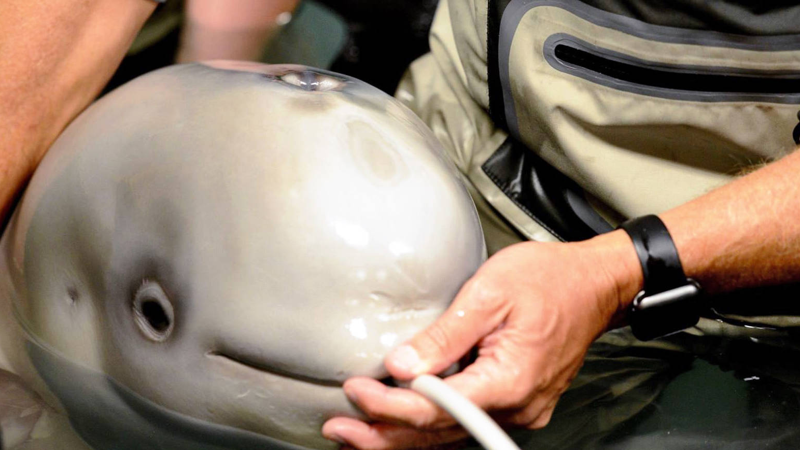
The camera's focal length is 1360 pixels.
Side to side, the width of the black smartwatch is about 0.036 m.
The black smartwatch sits 0.739 m from the camera.
